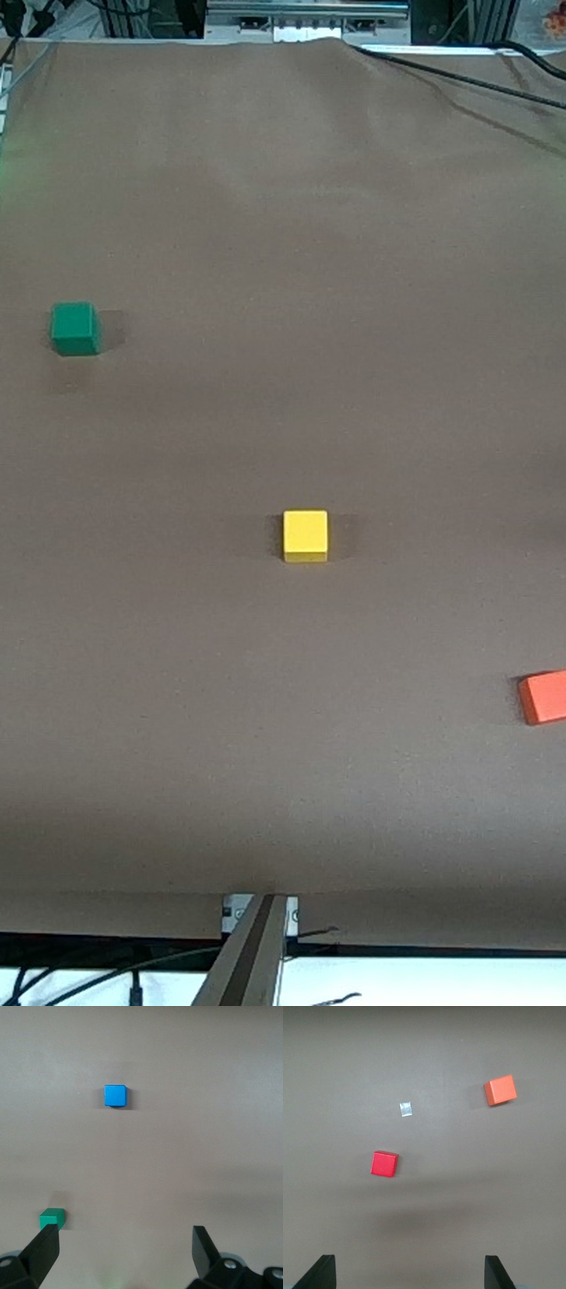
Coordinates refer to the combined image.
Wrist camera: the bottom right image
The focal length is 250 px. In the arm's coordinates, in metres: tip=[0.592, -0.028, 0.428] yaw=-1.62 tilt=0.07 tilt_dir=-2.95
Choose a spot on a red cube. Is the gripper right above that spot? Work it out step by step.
Red cube: at (384, 1164)
Spot straight below the gripper: (419, 1163)
Error right in the picture ≈ -0.073 m
Error up in the picture ≈ 0.006 m
Picture right, in the arm's axes = (cos(yaw), sin(yaw)) = (cos(-1.62), sin(-1.62)) = (-0.049, -0.999)
Picture up, in the arm's axes = (-sin(yaw), cos(yaw)) = (0.999, -0.049)
Move = error right × picture right + error up × picture up = -0.073 × (-0.049, -0.999) + 0.006 × (0.999, -0.049) = (0.010, 0.073) m
New position = tip + move = (0.592, -0.028) + (0.010, 0.073) = (0.602, 0.045) m
Distance to move = √(0.010² + 0.073²) = 0.074 m
Lined up (within 0.02 m)? 0.074 ≥ 0.02, so no
